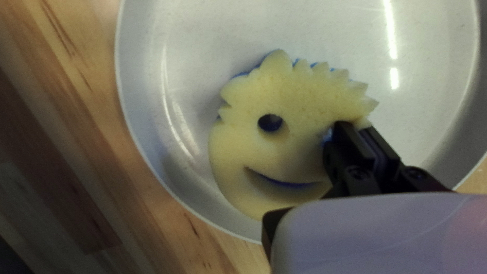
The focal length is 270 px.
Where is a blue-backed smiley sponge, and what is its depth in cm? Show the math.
Pixel: (288, 99)
Endpoints: (233, 206), (323, 62)
Apparent span = √((323 − 233)² + (206 − 62)²) = 170 px
Physical span ≈ 10.0 cm
Distance from the camera = focal length × physical span ÷ apparent span = 270 × 10.0 ÷ 170 = 15.9 cm
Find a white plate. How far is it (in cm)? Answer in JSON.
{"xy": [403, 42], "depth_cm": 17.8}
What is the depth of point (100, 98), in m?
0.180
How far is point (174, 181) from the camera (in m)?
0.186
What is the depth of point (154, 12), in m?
0.156
